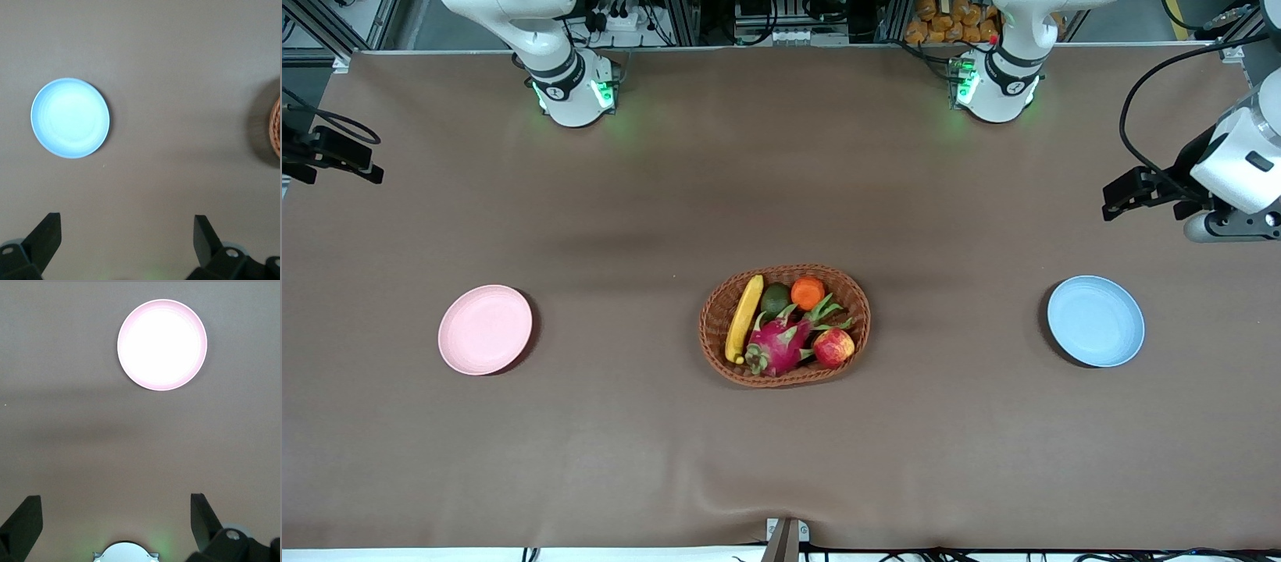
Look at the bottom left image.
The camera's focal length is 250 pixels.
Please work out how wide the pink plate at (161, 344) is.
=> Around 19.8 cm, I'd say.
